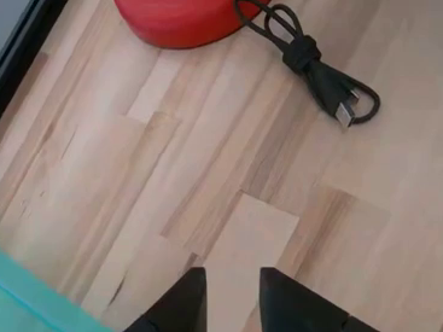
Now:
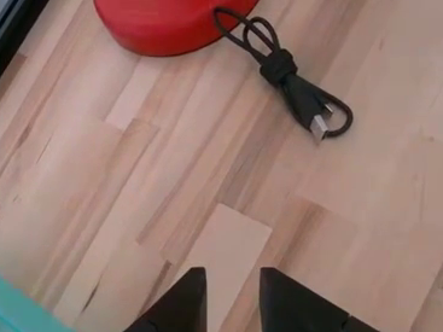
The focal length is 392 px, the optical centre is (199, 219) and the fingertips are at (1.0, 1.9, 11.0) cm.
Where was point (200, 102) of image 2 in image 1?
[223, 92]
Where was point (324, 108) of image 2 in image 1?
[349, 94]
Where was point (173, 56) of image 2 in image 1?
[193, 47]
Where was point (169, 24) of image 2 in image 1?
[189, 16]
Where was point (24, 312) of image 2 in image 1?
[54, 305]
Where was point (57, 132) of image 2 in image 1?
[80, 128]
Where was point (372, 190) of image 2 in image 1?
[402, 176]
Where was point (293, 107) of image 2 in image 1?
[317, 94]
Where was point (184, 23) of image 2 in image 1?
[204, 14]
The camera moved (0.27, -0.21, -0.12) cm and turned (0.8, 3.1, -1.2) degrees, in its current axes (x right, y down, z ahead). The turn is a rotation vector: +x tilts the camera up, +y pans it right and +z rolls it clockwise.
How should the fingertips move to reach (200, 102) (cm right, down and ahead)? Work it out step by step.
Same point in image 1: (223, 92)
Lens distortion: small
With the camera's turn undone = (223, 92) rotated by (-0.8, -3.1, 1.2) degrees = (204, 99)
Parallax in x = 204 - 200 = 4 px, too small to triangulate
Depth by eye ≈ 28.9 cm
Right of the camera = (x - centre x) · depth / focal length = (200 - 199) · 28.9 / 392 = 0.1 cm
Down from the camera = (y - centre y) · depth / focal length = (102 - 219) · 28.9 / 392 = -8.6 cm
Offset = (right, down, depth) - fingertips = (0.1, -8.6, 28.9) - (1.0, 1.9, 11.0) = (-0.9, -10.5, 17.9) cm
Is that point where the fingertips would close? no
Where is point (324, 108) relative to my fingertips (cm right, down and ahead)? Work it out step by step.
Same point in image 1: (349, 94)
Lens distortion: small
With the camera's turn undone = (349, 94) rotated by (-0.8, -3.1, 1.2) degrees = (327, 105)
Parallax in x = 327 - 324 = 3 px, too small to triangulate
Depth by eye ≈ 25.1 cm
Right of the camera = (x - centre x) · depth / focal length = (324 - 199) · 25.1 / 392 = 8.0 cm
Down from the camera = (y - centre y) · depth / focal length = (108 - 219) · 25.1 / 392 = -7.1 cm
Offset = (right, down, depth) - fingertips = (8.0, -7.1, 25.1) - (1.0, 1.9, 11.0) = (7.0, -9.0, 14.1) cm
Is that point where the fingertips would close? no
